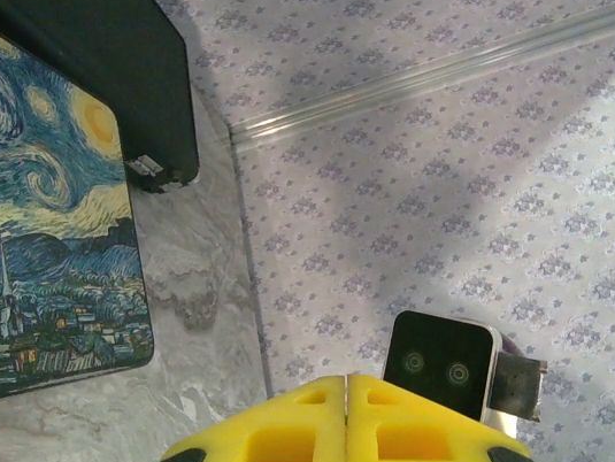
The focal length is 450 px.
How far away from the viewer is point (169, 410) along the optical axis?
0.434 metres

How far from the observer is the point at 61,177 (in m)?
0.251

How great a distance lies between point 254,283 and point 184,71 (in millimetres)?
421

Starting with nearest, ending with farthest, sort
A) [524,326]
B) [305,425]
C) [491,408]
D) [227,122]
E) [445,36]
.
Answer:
[305,425]
[491,408]
[524,326]
[445,36]
[227,122]

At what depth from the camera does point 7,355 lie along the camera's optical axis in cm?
19.0

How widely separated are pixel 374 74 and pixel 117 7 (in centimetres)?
54.9

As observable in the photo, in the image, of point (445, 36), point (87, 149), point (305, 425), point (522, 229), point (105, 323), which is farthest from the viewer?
point (445, 36)

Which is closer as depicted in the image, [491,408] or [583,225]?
[491,408]

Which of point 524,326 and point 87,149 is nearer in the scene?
point 87,149

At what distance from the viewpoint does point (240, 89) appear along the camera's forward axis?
0.837 meters

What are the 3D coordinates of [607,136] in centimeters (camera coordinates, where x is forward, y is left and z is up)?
(75.3, -52.7, 16.7)

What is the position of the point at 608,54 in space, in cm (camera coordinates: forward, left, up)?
(79.6, -56.0, 32.9)

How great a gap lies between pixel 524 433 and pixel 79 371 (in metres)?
0.651

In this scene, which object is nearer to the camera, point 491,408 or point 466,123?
point 491,408

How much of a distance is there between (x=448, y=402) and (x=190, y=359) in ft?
1.247

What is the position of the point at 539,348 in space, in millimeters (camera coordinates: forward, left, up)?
(680, -363, -185)

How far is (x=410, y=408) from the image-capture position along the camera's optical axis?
7.3cm

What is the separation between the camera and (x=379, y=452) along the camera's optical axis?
0.219 feet

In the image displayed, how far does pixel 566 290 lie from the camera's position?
0.696 metres

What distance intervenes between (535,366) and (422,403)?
0.394ft

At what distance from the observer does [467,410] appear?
169mm

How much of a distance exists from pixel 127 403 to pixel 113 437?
3.1 cm

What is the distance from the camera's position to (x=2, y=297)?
0.196m
